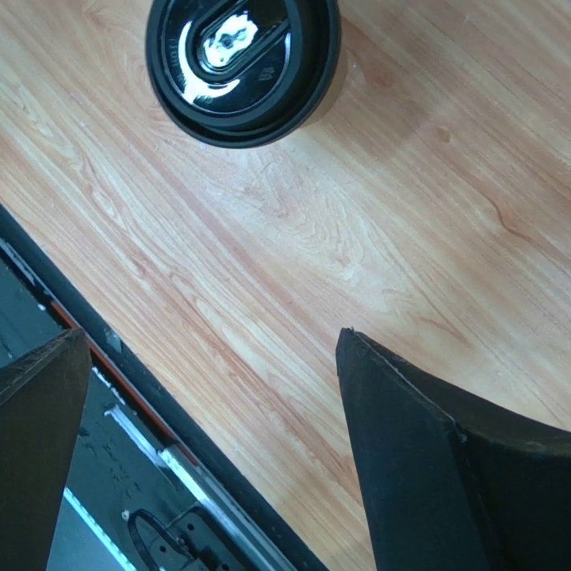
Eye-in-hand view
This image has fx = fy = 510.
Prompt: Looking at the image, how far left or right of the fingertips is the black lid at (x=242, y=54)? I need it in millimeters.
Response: right 12 mm

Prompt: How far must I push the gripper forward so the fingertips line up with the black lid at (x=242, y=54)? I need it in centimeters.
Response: 12.6 cm

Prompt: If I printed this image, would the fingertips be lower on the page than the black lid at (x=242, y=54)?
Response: yes

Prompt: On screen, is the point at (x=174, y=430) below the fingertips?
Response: yes

